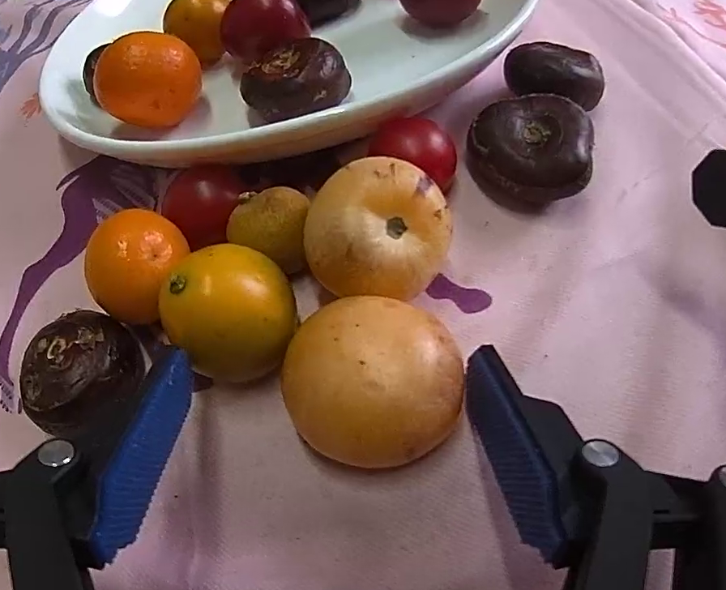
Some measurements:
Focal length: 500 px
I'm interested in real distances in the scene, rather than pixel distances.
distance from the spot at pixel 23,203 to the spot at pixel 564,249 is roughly 23.2 centimeters
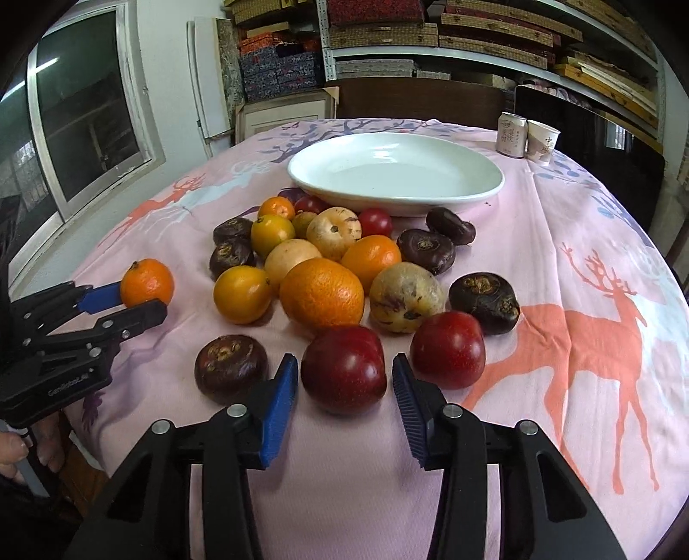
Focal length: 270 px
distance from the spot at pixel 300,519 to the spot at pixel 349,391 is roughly 6.0 centimeters
